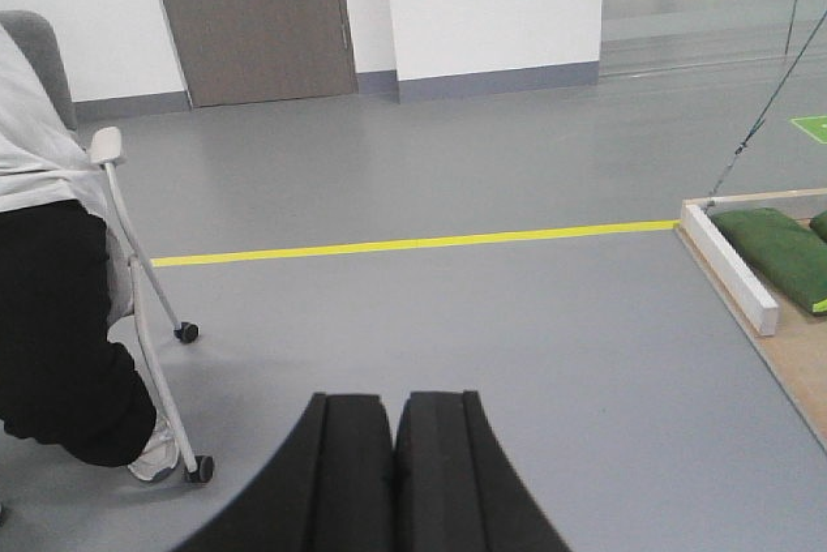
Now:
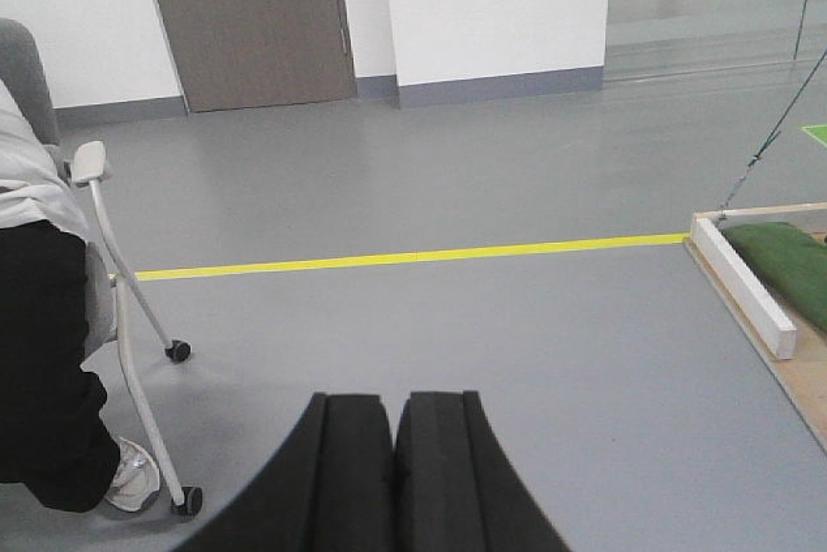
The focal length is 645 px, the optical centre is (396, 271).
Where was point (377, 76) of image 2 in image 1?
[377, 71]
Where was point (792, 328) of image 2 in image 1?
[774, 305]
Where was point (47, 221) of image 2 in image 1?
[76, 200]
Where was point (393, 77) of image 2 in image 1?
[393, 72]
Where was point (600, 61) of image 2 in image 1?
[596, 57]
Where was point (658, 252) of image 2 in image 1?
[649, 238]
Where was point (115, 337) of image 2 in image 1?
[132, 312]
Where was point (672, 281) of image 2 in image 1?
[662, 264]
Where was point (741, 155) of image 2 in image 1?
[730, 146]
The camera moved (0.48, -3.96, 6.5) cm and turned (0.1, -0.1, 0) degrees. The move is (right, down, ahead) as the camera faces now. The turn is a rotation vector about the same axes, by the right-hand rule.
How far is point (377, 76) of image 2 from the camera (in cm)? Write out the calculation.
Match in image 1: (377, 71)
Lens distortion: small
Corrected for the turn = (377, 71) rotated by (-0.1, 0.1, 0) degrees = (378, 72)
Disparity in y = 72 - 76 = -4 px, too small to triangulate
Depth ~ 331.1 cm
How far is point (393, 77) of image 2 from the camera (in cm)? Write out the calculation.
Match in image 1: (393, 72)
Lens distortion: small
Corrected for the turn = (393, 72) rotated by (-0.1, 0.1, 0) degrees = (394, 73)
Disparity in y = 73 - 77 = -4 px, too small to triangulate
Depth ~ 330.7 cm
